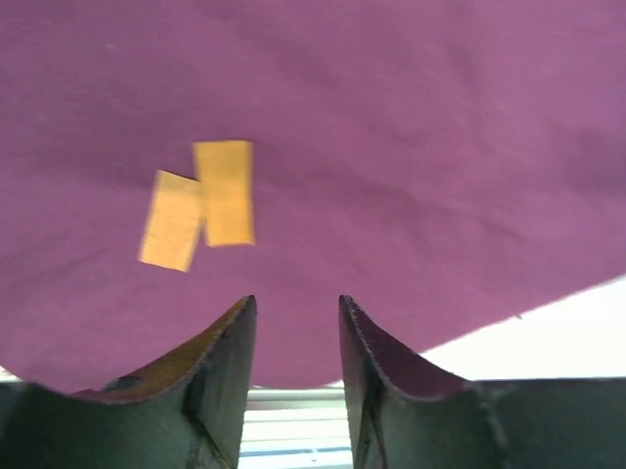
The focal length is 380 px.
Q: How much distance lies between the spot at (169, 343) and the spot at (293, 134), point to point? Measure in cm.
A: 15.7 cm
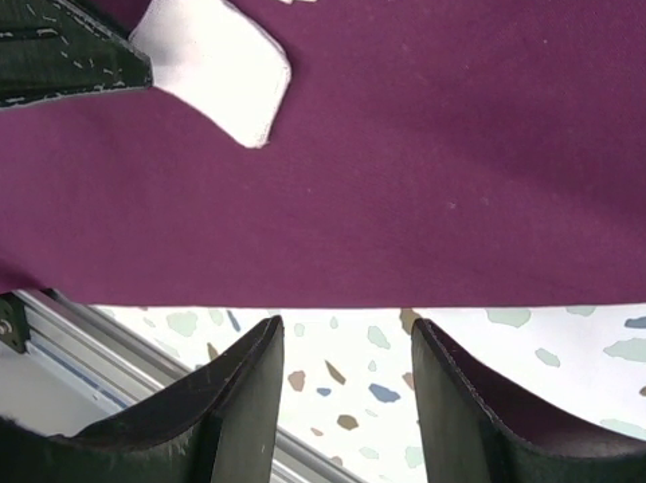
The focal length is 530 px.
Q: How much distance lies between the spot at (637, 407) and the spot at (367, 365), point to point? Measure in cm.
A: 13.0 cm
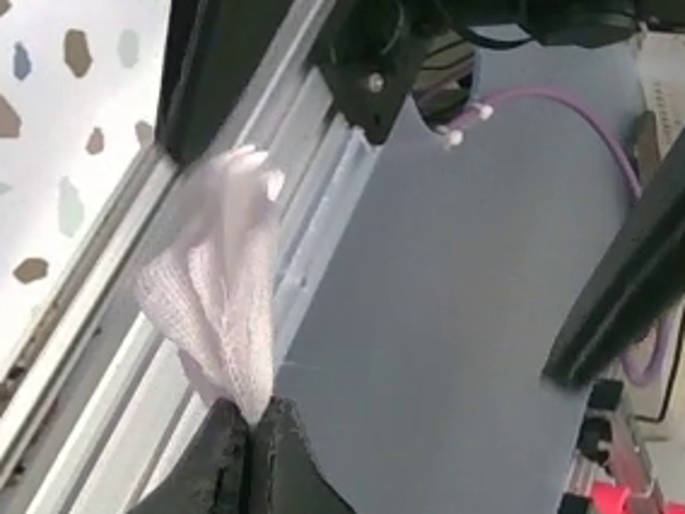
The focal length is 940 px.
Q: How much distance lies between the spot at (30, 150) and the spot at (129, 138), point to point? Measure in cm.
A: 4.6 cm
